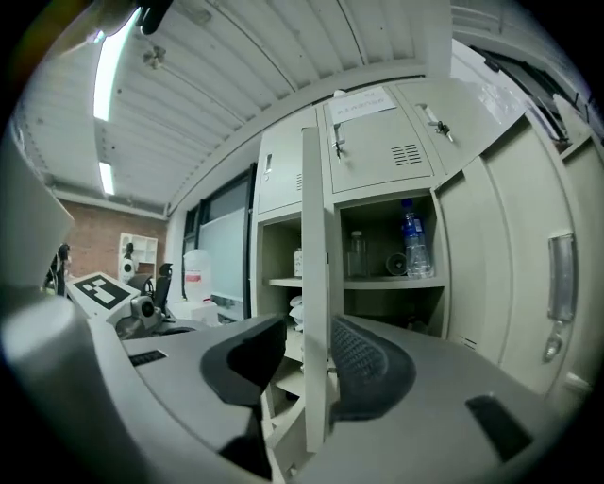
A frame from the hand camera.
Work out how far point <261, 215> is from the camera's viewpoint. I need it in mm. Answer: 507
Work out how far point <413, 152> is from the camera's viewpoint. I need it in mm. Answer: 273
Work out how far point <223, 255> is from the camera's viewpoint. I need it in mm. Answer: 1993
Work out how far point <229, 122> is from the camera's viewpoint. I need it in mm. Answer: 1364
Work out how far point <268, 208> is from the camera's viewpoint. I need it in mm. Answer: 494
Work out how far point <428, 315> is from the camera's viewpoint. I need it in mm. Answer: 331
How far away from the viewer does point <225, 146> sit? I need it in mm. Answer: 1657
